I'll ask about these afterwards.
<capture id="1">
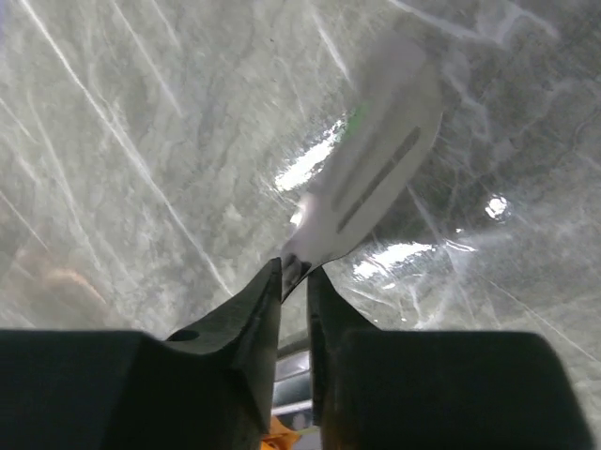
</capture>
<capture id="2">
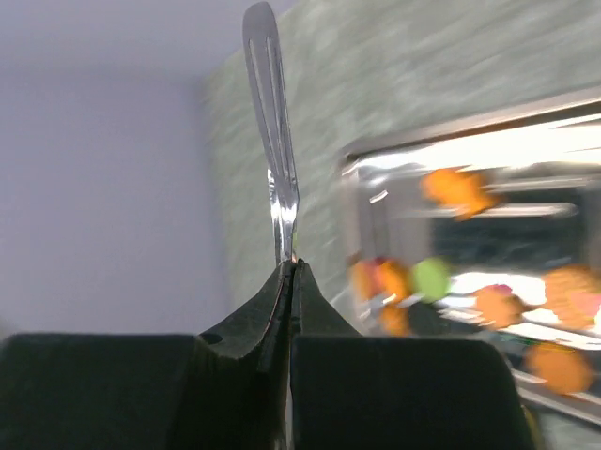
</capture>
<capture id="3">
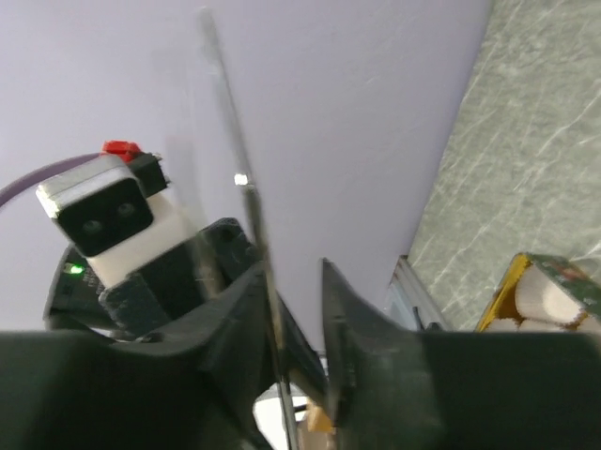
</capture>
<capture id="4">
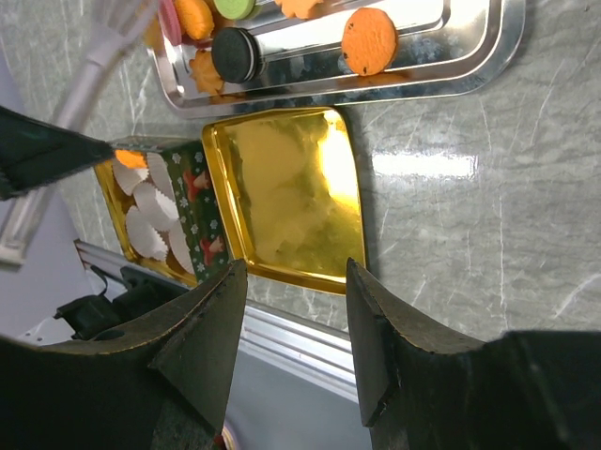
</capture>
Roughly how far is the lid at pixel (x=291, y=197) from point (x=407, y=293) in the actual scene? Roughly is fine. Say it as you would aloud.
One hundred forty-two millimetres

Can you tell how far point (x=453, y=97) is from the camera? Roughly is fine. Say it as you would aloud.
Two hundred forty-four millimetres

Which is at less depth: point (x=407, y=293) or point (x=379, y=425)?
Point (x=379, y=425)

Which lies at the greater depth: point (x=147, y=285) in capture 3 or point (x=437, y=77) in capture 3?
Point (x=437, y=77) in capture 3

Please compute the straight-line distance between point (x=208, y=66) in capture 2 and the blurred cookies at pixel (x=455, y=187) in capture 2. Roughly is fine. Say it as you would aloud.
Six hundred eight millimetres

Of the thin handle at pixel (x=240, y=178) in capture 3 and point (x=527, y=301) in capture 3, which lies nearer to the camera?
Point (x=527, y=301) in capture 3

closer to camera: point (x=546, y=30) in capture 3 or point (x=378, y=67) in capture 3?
Point (x=546, y=30) in capture 3

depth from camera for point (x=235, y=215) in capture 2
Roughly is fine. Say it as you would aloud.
Seven hundred eighty-five millimetres

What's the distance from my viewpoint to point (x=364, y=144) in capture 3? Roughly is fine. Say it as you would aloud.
Six hundred ninety-four millimetres

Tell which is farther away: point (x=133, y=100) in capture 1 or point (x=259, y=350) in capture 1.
Point (x=133, y=100) in capture 1

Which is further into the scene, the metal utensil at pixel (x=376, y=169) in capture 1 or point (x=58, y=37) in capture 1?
Point (x=58, y=37) in capture 1

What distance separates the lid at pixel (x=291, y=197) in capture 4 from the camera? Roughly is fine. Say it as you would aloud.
Three hundred sixty-five millimetres

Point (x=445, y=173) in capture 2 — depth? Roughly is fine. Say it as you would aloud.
Three hundred forty-seven millimetres

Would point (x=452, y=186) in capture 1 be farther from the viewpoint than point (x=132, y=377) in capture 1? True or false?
True

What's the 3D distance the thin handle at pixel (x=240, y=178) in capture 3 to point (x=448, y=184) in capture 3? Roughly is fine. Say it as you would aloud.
Three hundred eighty-three millimetres

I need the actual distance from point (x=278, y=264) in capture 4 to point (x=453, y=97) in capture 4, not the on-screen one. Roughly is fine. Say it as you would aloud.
Two hundred fifty-two millimetres

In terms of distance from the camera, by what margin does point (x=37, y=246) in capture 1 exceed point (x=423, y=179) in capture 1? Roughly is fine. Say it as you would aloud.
One hundred forty-six millimetres

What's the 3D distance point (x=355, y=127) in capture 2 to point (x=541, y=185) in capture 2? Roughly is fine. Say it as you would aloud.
Two hundred twenty-five millimetres

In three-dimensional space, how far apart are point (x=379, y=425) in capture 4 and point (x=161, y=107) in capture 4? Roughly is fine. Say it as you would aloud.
Four hundred thirty-six millimetres

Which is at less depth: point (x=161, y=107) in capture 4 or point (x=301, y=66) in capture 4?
Point (x=301, y=66) in capture 4

